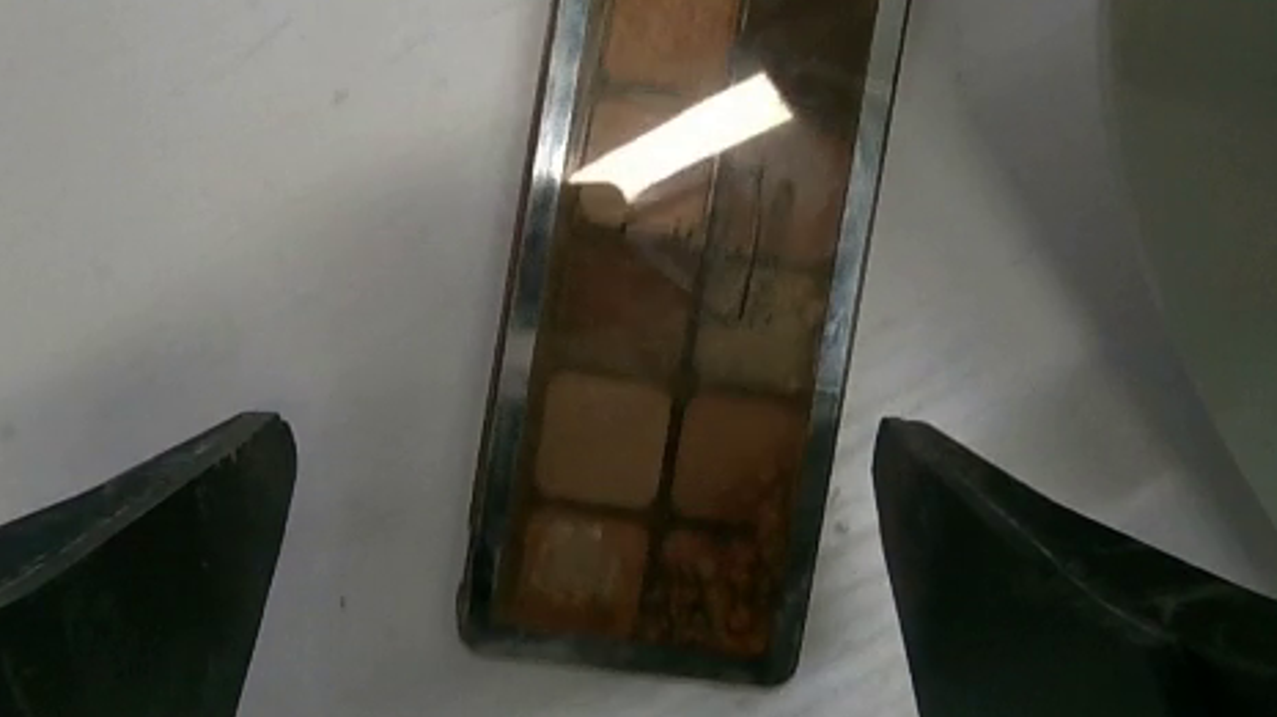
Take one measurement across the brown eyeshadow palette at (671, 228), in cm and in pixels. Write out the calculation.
Actual size ≈ 5.3 cm
Edge pixels: (520, 203), (866, 261)
Size in pixels = √((866 − 520)² + (261 − 203)²) = 351 px
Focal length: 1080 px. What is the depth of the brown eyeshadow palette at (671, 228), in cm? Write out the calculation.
Depth = focal length × actual size ÷ size in pixels = 1080 × 5.3 ÷ 351 = 16.3 cm
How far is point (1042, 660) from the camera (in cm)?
9.1
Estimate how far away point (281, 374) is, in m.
0.16
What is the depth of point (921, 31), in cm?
16.8
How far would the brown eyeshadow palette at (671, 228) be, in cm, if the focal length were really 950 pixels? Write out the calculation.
Depth = focal length × actual size ÷ size in pixels = 950 × 5.3 ÷ 351 = 14.3 cm
